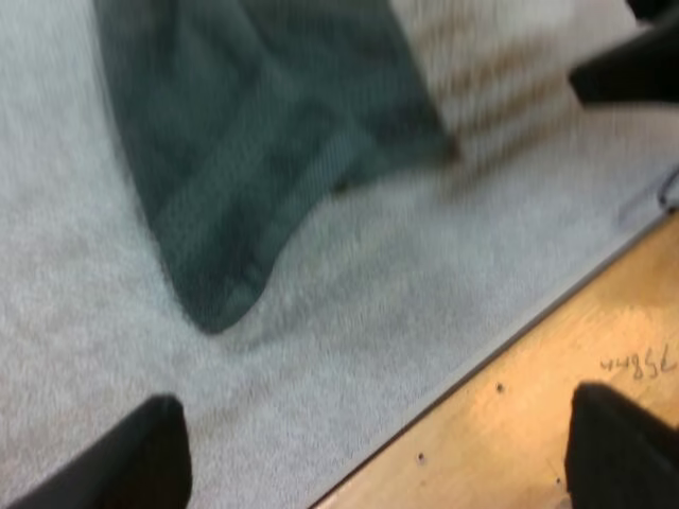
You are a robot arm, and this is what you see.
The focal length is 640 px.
**Give me the depth of the spot at pixel (523, 92). Tell me briefly.**
Maybe 45.1 centimeters.

**Give me the depth of the spot at pixel (249, 221). Tell me briefly.**
Maybe 35.5 centimeters.

**Give me the depth of the spot at pixel (245, 62). Tell me briefly.**
Maybe 37.5 centimeters.

**Give me the depth of the spot at pixel (312, 162). Tell me briefly.**
Maybe 37.7 centimeters.

**Give me the depth of the spot at pixel (275, 400). Tell me briefly.**
Maybe 34.0 centimeters.

**Give me the depth of the spot at pixel (371, 382). Tell me briefly.**
Maybe 36.3 centimeters.

**What's the depth to the spot at pixel (35, 218)? Tell me briefly.**
Estimated at 31.6 centimeters.

